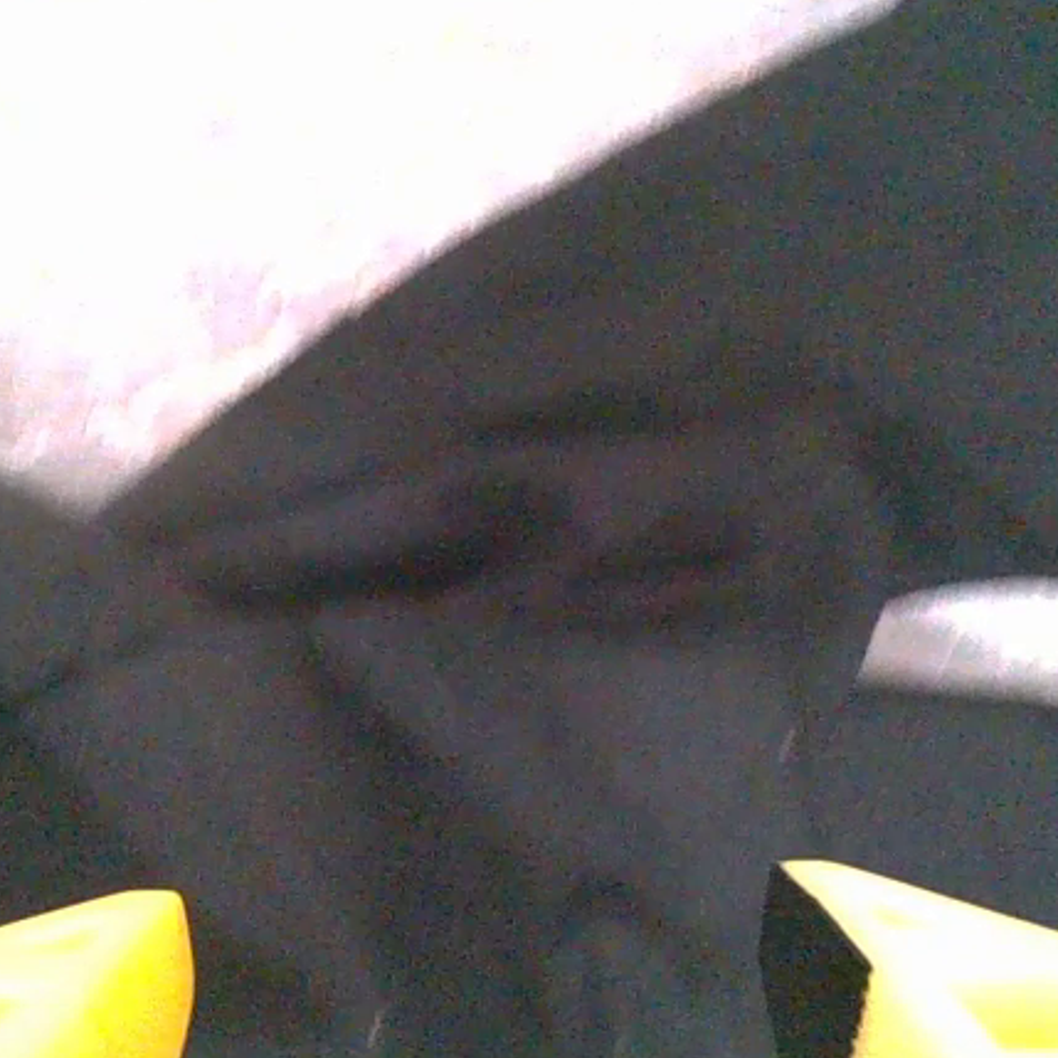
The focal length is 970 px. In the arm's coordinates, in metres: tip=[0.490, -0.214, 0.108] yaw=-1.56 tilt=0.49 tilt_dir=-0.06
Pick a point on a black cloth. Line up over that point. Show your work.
Black cloth: at (652, 561)
Spot straight below the gripper: (462, 760)
Offset right in the picture ≈ 0.035 m
Offset up in the picture ≈ 0.038 m
Picture right, in the arm's axes = (cos(yaw), sin(yaw)) = (cos(-1.56), sin(-1.56)) = (0.011, -1.000)
Picture up, in the arm's axes = (-sin(yaw), cos(yaw)) = (1.000, 0.011)
Move = offset right · picture right + offset up · picture up = 0.035 · (0.011, -1.000) + 0.038 · (1.000, 0.011) = (0.038, -0.035) m
Goal = tip + move = (0.490, -0.214) + (0.038, -0.035) = (0.528, -0.249) m
Distance to move = √(0.038² + (-0.035)²) = 0.052 m
Lined up to begin with (within 0.02 m)? 0.052 ≥ 0.02, so no
